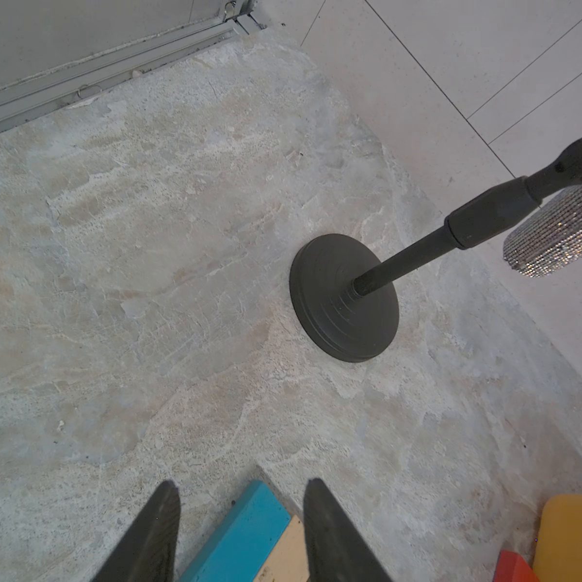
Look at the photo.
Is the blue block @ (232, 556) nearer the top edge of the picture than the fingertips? No.
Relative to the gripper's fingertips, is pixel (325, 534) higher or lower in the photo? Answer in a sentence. Pixel (325, 534) is lower in the photo.
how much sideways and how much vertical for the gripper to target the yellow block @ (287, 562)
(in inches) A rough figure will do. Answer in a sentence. For the TCP to aim directly at the yellow block @ (287, 562), the required in-plane correction is 1 in to the right and 5 in down.
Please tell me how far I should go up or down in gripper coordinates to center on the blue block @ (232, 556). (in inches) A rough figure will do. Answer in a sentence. For the arm to point straight at the blue block @ (232, 556), its up/down shift in the gripper's frame is 4 in down.
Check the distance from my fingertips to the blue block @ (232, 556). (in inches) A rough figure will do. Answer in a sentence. The blue block @ (232, 556) sits 5 in from the gripper's fingertips.
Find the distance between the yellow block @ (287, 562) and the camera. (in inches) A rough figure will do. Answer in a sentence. The yellow block @ (287, 562) lies at roughly 8 in from the camera.
